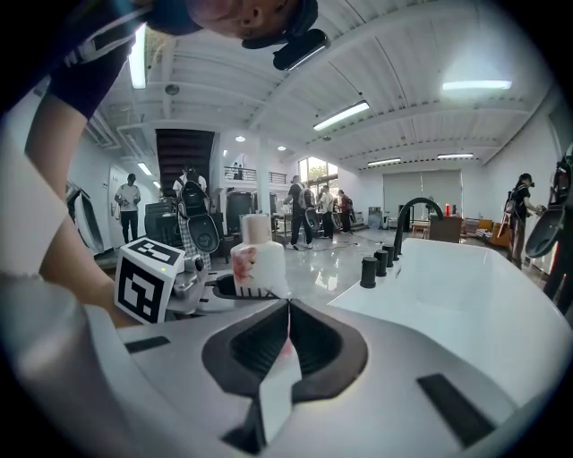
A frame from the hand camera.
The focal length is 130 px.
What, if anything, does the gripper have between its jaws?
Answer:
A thin, pale, blade-like piece with a pinkish tip shows between the black jaws, but it isn't clear what it is.
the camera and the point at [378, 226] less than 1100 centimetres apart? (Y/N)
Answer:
Y
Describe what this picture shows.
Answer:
A fisheye view from a gripper with black jaws shows a white cube with black marker patterns, a white sink with a black faucet, and several people standing around a large, bright room with a white ceiling.
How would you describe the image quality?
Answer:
Wide fisheye view, brightly lit, slightly soft, with dark corners.
